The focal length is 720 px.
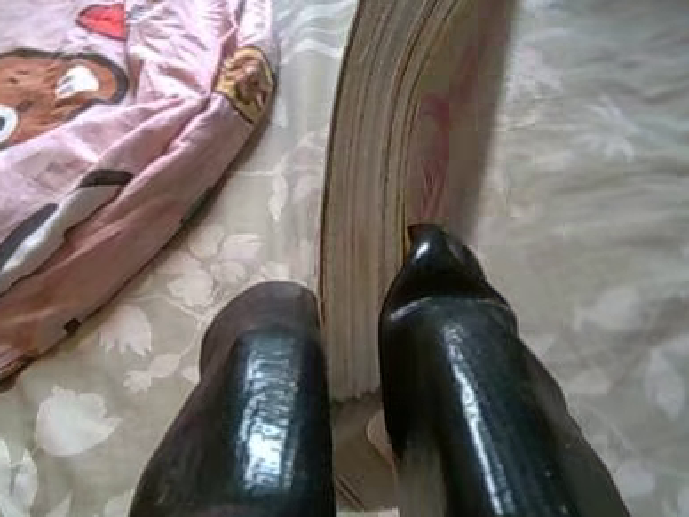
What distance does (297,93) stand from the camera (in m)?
0.592

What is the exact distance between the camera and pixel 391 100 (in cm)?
9.1

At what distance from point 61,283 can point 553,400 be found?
0.436 m

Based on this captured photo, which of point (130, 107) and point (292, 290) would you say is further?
point (130, 107)

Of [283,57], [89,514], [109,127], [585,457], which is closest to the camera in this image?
[585,457]

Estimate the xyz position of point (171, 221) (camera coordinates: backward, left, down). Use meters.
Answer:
(-0.494, 0.121, -0.025)

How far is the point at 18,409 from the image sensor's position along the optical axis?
16.69 inches

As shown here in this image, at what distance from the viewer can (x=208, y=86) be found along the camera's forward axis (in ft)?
1.783

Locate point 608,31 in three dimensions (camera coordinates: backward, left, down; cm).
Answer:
(-59.6, -21.6, -18.6)

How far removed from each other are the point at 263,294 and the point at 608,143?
1.557 feet

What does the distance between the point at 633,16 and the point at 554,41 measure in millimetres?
72

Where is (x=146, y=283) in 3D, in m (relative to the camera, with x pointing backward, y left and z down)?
(-0.478, 0.135, 0.017)

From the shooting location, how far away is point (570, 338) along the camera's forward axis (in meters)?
0.413

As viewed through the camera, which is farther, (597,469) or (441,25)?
(441,25)

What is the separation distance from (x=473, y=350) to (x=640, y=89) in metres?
0.536

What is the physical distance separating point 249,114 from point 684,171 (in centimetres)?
31.3

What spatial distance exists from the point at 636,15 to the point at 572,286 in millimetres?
297

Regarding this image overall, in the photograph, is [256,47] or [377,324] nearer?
[377,324]

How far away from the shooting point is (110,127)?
0.506 metres

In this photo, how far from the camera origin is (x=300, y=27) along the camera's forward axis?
0.652m

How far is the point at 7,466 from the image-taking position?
400 mm

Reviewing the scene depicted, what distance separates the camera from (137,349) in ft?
1.456

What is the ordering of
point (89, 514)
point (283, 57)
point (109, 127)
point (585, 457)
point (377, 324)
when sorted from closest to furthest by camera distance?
point (585, 457) < point (377, 324) < point (89, 514) < point (109, 127) < point (283, 57)
